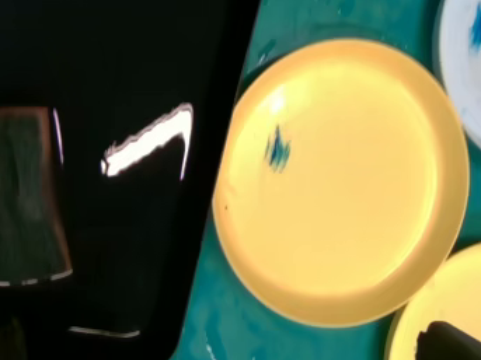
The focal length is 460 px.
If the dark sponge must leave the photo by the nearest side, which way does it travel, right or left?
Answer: left
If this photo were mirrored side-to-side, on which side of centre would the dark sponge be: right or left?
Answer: right
